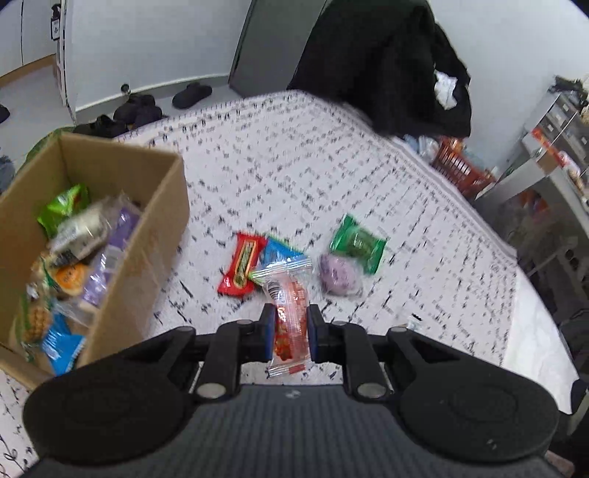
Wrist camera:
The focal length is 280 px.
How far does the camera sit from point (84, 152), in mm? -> I'd say 195 mm.
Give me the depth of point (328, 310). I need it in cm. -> Approximately 26.9 cm.
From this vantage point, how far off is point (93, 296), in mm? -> 161 mm, roughly.
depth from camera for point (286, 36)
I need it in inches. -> Point (286, 36) sits about 40.5 in away.
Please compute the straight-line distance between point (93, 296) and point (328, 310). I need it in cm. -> roughly 21.5 cm
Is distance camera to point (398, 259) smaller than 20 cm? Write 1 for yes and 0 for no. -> 0
